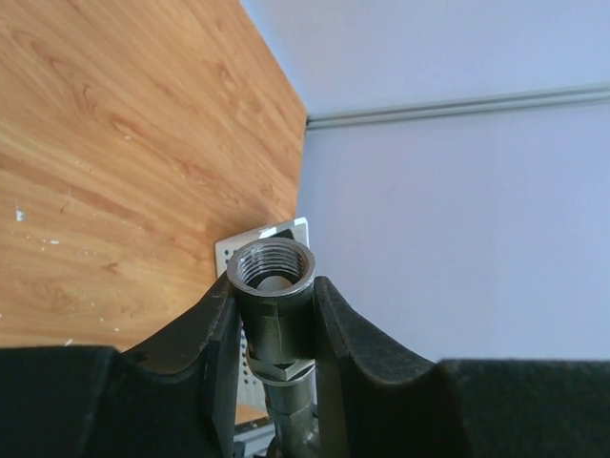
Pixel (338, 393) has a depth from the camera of 77 millimetres.
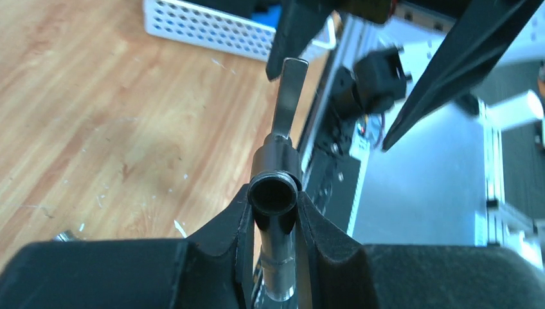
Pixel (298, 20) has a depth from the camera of 170 millimetres.
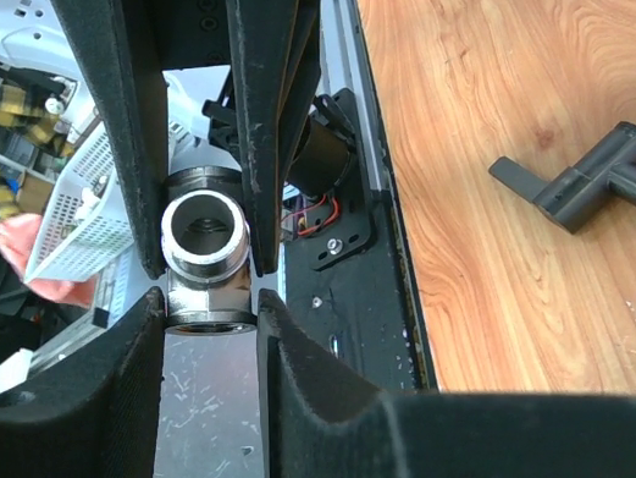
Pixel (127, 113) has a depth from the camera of 122 millimetres.
